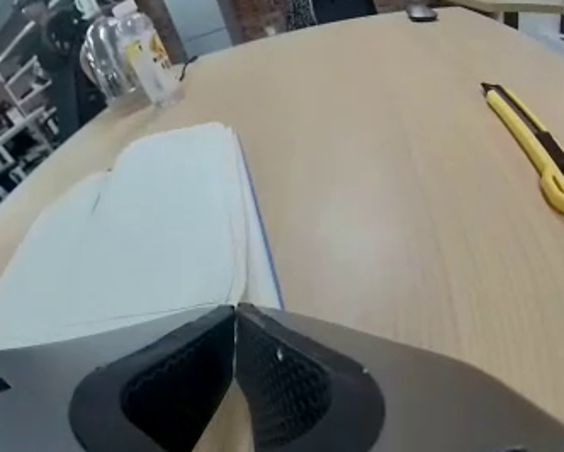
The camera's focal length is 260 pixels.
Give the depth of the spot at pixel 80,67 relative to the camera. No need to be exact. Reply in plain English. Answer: Close to 473 millimetres.
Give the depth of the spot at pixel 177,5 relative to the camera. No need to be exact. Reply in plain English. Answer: Close to 1777 millimetres.
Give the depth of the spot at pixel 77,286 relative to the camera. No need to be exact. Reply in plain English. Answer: Close to 151 millimetres.
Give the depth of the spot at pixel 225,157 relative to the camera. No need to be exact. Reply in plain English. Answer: Close to 220 millimetres.
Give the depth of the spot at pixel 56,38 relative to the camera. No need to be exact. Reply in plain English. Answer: Close to 440 millimetres.
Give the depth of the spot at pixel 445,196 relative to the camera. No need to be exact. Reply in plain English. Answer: Close to 153 millimetres.
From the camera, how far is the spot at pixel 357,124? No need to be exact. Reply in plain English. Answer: The spot at pixel 357,124 sits about 222 millimetres away.
